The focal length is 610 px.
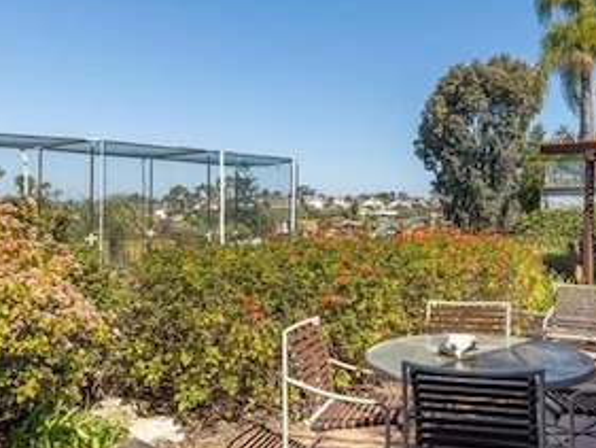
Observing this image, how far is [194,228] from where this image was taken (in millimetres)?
12172

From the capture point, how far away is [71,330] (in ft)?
9.70

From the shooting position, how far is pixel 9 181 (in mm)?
6574

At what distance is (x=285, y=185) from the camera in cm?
1367

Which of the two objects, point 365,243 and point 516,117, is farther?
point 516,117

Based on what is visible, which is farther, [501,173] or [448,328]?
[501,173]

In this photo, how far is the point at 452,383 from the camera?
230 cm

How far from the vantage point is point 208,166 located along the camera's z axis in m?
12.5

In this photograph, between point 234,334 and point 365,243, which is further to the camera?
point 365,243

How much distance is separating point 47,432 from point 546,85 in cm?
1608

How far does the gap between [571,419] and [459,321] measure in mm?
1216

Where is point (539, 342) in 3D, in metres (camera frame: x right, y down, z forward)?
(1.39, 0.68, 3.30)

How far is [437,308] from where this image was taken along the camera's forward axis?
412 cm

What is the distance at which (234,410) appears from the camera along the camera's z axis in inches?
166

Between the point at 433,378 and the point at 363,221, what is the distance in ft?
24.3

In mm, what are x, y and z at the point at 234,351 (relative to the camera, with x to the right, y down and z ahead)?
(-379, 819, 4018)

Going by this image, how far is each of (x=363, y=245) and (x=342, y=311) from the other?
103 centimetres

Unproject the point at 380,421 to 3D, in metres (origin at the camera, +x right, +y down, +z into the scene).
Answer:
(0.43, 0.99, 3.03)

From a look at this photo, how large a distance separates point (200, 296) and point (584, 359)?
2388 millimetres

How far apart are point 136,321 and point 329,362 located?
140 cm

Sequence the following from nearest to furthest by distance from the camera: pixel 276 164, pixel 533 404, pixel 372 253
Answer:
pixel 533 404 → pixel 372 253 → pixel 276 164

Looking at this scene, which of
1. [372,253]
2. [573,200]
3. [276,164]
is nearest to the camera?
[372,253]

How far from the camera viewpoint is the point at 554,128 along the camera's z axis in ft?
92.8
